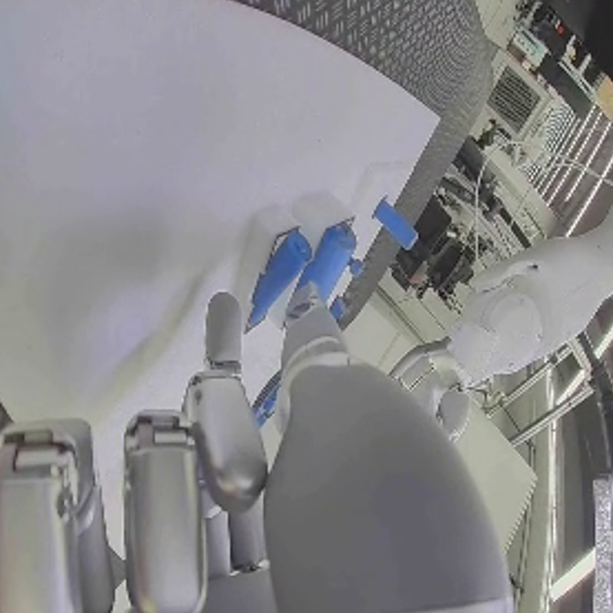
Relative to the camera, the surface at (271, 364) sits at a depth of thirty-one centimetres.
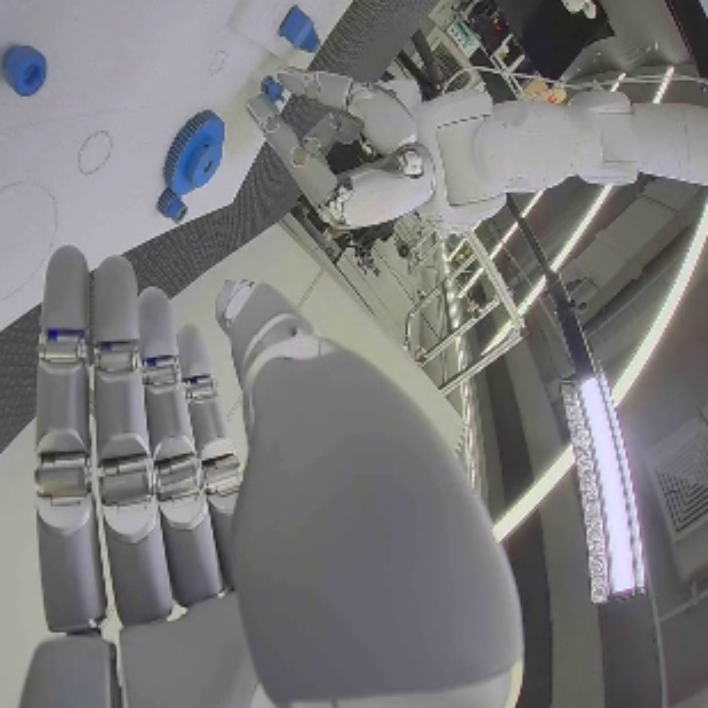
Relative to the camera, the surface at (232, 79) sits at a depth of nineteen centimetres.
